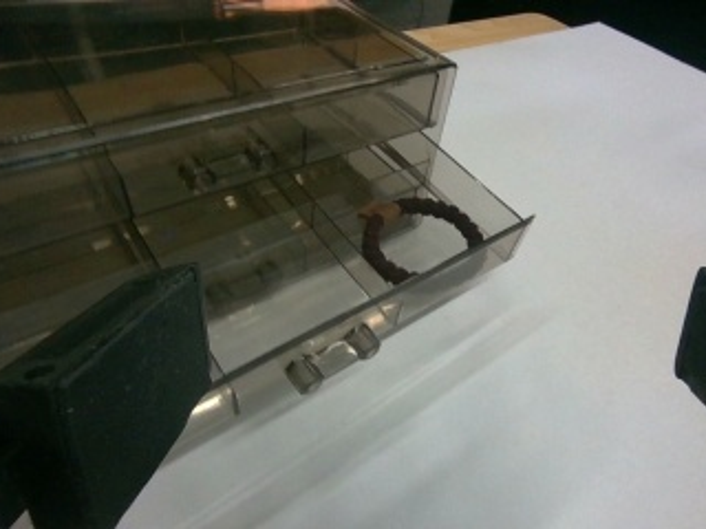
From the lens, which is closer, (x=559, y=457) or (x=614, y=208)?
(x=559, y=457)

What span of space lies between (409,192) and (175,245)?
118 millimetres

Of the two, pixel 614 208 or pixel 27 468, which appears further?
pixel 614 208

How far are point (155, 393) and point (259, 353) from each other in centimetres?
15.6

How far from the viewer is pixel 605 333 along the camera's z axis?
0.250m

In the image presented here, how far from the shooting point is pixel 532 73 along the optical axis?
1.561 feet

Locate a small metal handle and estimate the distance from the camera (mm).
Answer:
(332, 355), 174 mm

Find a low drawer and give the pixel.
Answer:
(371, 283)

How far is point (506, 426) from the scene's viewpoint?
0.210m

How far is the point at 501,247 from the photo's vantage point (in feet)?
0.708

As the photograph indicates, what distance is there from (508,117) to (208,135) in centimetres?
30.8

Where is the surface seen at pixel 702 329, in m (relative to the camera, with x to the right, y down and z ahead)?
(0.058, 0.011, 0.074)

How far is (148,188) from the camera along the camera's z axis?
0.176m

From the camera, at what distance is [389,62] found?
0.243m

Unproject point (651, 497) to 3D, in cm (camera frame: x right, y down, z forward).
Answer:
(12.7, 10.0, 19.2)

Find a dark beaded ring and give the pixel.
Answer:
(422, 236)

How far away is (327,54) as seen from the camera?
0.283 m

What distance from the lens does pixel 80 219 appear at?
0.558 feet

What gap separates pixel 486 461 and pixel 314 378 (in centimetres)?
9.0

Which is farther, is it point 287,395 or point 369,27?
point 369,27
